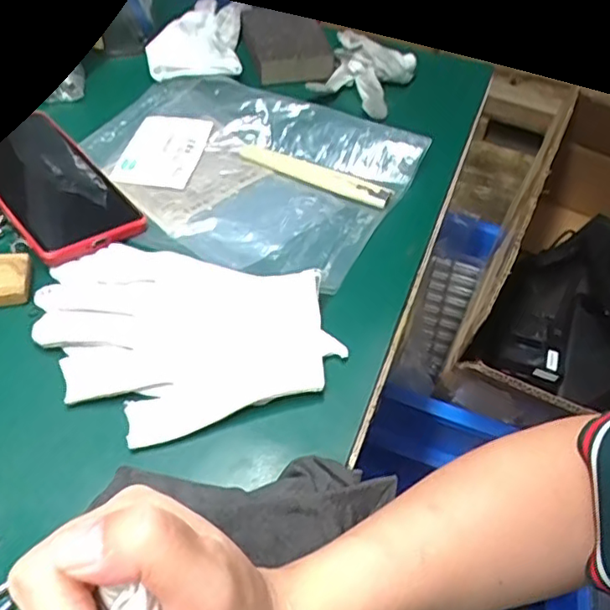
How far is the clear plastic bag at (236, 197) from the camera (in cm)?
44.3
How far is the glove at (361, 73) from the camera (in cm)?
50.4
